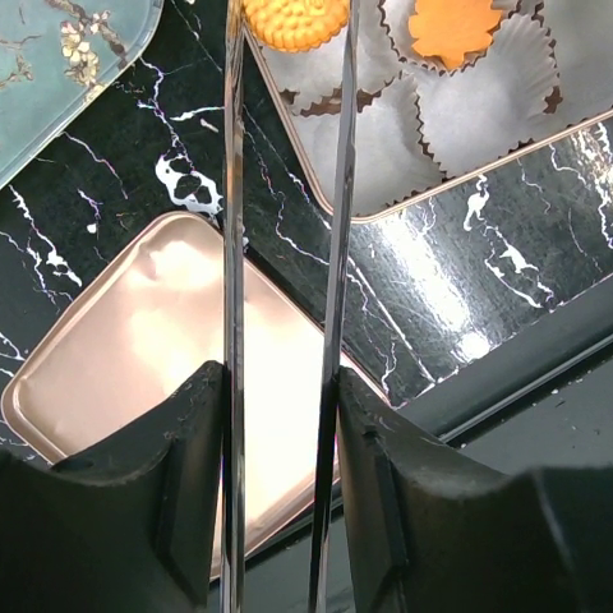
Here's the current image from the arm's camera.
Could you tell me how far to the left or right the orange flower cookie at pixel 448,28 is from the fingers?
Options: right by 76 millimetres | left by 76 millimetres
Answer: right by 76 millimetres
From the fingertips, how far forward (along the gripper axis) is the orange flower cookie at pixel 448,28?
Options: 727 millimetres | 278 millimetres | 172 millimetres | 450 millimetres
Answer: 172 millimetres
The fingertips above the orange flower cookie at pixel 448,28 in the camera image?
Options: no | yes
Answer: no
